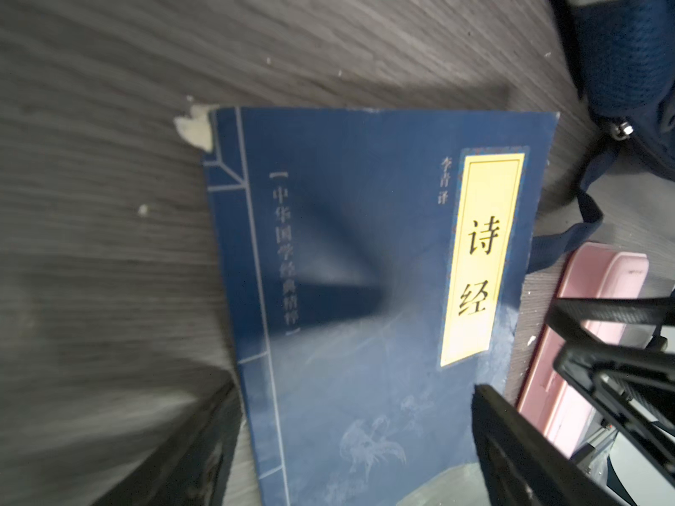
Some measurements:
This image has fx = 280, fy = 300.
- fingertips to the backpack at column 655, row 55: 17.3 centimetres
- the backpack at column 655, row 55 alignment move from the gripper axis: 12.3 centimetres to the right and 10.0 centimetres up
